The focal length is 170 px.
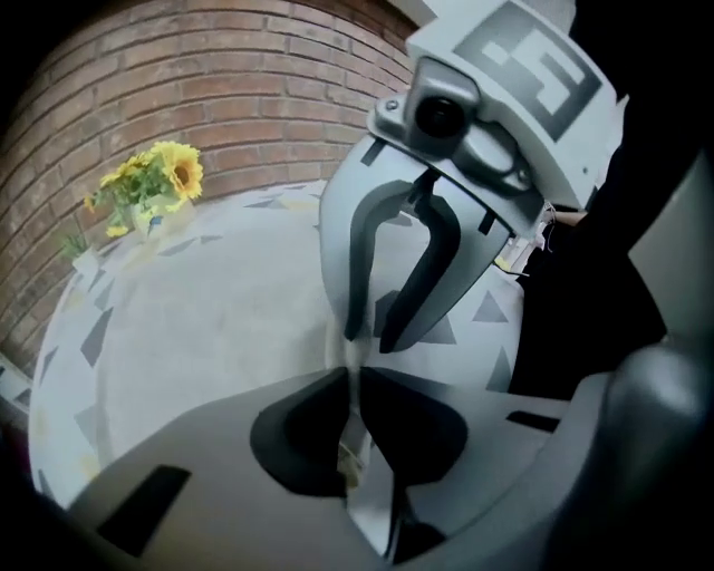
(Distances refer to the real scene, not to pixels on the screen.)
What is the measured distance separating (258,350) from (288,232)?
0.185m

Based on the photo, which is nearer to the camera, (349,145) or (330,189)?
(330,189)

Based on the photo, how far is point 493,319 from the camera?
169 millimetres

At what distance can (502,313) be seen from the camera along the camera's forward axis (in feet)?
0.580

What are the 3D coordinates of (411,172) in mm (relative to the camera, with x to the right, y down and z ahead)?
(35, -69, 87)

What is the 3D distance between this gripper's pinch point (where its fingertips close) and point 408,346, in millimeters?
33

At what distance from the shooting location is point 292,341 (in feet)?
0.412

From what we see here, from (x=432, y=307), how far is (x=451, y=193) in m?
0.072

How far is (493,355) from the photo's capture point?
134 millimetres

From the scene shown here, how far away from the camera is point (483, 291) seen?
0.204 metres

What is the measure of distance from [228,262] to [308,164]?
418 mm

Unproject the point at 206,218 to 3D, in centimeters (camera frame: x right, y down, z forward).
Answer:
(-29.6, -13.8, 26.1)

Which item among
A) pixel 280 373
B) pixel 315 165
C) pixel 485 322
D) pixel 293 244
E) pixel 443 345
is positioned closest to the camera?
pixel 280 373

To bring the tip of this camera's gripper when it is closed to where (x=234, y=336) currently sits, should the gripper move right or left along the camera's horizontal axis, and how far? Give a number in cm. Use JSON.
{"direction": "left", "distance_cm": 10.6}

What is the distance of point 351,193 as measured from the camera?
96 millimetres

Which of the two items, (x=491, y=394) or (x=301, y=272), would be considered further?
(x=301, y=272)

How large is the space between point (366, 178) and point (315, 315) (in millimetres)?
114

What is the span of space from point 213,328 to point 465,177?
0.217m

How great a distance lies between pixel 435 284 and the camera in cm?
9.9

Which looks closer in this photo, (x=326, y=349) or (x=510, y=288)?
(x=326, y=349)

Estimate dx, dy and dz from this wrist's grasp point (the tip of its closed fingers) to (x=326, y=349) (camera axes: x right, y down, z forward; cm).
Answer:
(-2.9, -0.4, 1.5)

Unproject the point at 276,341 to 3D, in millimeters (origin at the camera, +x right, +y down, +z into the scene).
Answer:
(-62, 44, 123)

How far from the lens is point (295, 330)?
132mm

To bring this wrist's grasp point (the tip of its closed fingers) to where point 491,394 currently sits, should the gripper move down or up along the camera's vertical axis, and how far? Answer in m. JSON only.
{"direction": "down", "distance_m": 0.040}

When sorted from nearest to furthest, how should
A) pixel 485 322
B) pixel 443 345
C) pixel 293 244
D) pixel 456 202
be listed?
pixel 456 202, pixel 443 345, pixel 485 322, pixel 293 244

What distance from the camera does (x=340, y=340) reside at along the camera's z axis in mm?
126

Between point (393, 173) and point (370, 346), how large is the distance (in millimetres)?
125
